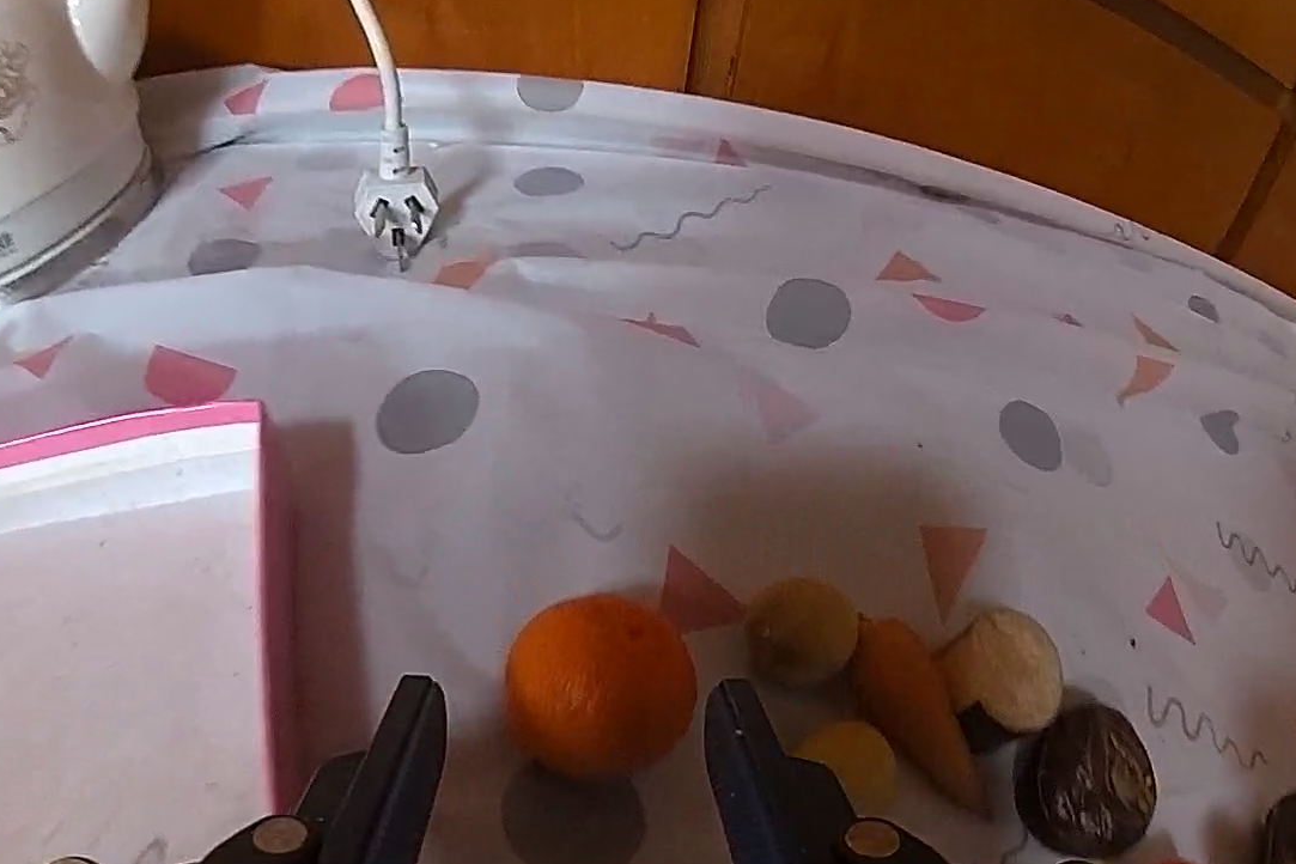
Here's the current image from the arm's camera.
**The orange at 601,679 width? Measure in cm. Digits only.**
3.7

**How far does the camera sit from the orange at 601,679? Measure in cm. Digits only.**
13.2

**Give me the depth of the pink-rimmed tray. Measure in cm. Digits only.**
14.9

